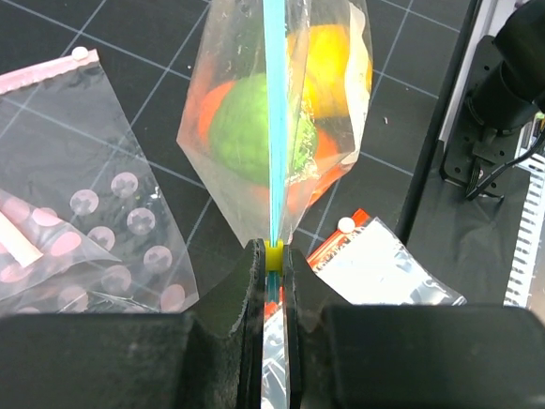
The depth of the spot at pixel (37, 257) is 31.2cm.
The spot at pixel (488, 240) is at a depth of 36.2cm.
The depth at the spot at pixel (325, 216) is 36.3cm.
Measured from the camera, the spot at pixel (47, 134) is 37.0cm away.
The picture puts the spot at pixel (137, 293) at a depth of 33.0cm.
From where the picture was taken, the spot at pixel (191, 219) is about 35.4cm away.
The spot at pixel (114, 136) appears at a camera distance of 37.3cm.
